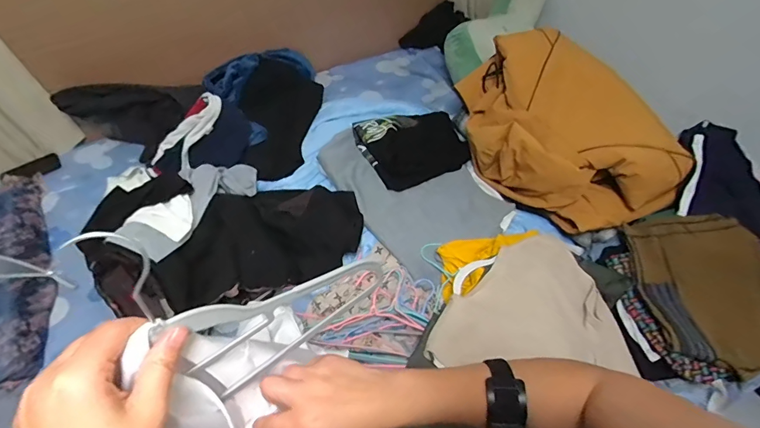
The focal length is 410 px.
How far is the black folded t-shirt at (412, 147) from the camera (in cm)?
119.2
